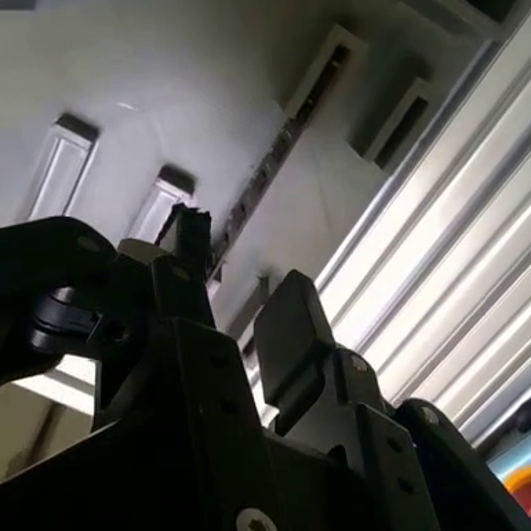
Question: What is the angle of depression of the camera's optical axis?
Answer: about 63 deg

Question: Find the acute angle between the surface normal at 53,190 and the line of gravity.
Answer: about 8 deg

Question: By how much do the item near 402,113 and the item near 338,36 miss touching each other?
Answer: about 2.0 cm

